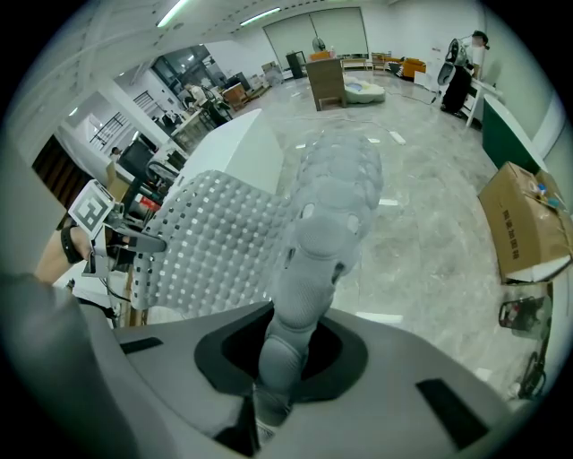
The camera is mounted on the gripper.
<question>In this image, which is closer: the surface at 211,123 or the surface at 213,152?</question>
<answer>That would be the surface at 213,152.</answer>
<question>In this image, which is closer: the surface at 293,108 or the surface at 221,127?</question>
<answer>That would be the surface at 221,127.</answer>
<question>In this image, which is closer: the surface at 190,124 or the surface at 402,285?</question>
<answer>That would be the surface at 402,285.</answer>
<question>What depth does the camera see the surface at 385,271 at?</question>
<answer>Roughly 680 mm from the viewpoint.</answer>
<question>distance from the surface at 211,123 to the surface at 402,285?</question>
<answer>Approximately 4415 mm.</answer>
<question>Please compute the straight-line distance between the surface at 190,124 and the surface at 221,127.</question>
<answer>I get 2018 mm.</answer>
